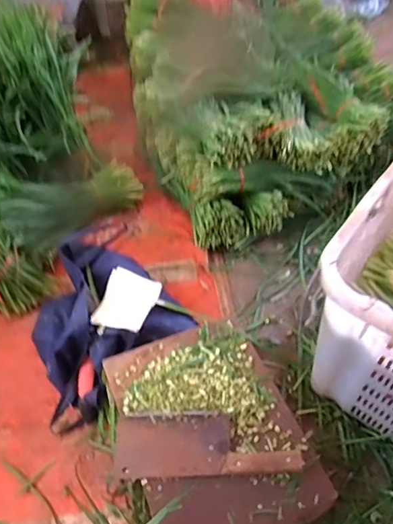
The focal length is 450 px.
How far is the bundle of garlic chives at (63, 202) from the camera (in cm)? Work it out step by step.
Edges: (8, 230), (130, 169)
Physical size across the view ≈ 35.0 cm
Size in the image = √((130 − 8)² + (230 − 169)²) = 136 px
Depth = focal length × physical size / size in the image = 450 × 35.0 / 136 = 115.8 cm
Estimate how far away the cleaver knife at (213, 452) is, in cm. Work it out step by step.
Edges: (114, 455), (301, 451)
Physical size across the view ≈ 29.5 cm
Size in the image = √((301 − 114)² + (455 − 451)²) = 187 px
Depth = focal length × physical size / size in the image = 450 × 29.5 / 187 = 71.0 cm
